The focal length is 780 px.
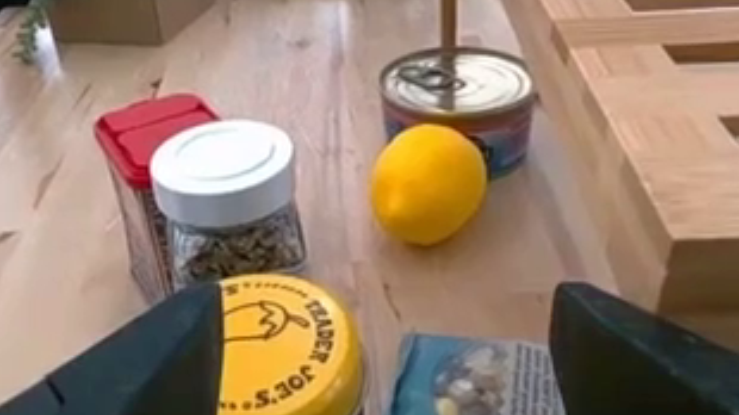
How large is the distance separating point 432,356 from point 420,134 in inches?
4.72

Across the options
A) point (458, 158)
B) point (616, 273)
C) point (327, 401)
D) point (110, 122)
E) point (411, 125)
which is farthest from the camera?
point (411, 125)

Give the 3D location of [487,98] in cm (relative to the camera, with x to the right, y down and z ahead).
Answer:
(6.0, -5.6, 40.2)

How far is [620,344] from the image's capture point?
8.8 cm

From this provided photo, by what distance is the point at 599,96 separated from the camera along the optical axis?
0.119m

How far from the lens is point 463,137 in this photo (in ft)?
1.206

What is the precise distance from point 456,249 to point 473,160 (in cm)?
4.2

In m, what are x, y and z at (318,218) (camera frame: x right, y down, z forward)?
(-0.027, 0.005, 0.394)

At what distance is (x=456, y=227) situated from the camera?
14.27 inches

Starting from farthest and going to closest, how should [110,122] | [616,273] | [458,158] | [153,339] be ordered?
[458,158] → [110,122] → [616,273] → [153,339]

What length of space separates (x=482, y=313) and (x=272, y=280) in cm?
16.7

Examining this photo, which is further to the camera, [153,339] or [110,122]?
[110,122]

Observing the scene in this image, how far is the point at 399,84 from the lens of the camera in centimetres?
42.2

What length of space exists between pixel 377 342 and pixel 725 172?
0.231 m

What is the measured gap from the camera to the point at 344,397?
0.528ft

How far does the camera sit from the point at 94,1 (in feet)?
1.946

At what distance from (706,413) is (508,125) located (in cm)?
33.6

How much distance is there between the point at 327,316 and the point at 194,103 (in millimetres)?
182

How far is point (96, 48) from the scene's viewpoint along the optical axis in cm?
60.1

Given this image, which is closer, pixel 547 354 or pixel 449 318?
pixel 547 354

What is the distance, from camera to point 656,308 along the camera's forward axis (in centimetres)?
9.6

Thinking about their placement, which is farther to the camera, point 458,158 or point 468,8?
point 468,8

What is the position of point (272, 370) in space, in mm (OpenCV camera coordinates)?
(-20, 34, 160)
